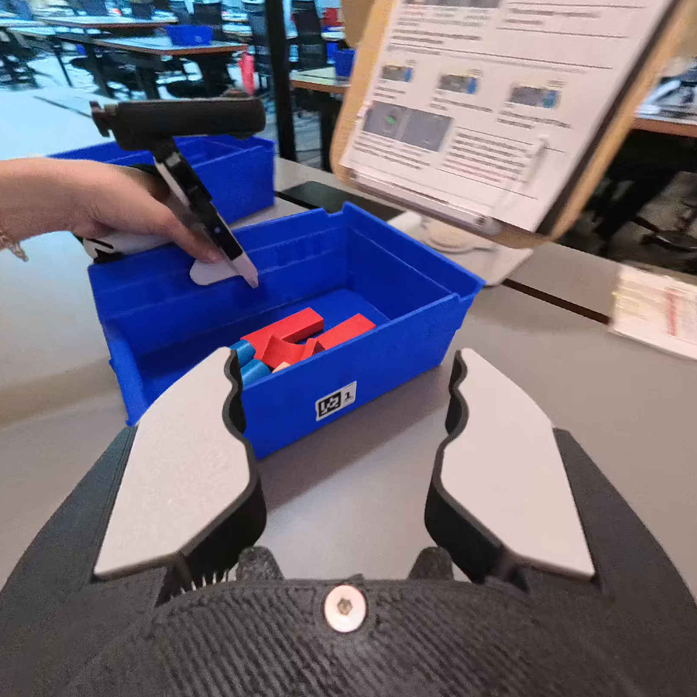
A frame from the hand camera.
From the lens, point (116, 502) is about 6.7 cm away.
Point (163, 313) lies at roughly 35.2 cm from the camera.
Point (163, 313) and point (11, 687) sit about 35.1 cm from each other.
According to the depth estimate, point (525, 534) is 6.2 cm from the camera.
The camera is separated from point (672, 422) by 32.3 cm.
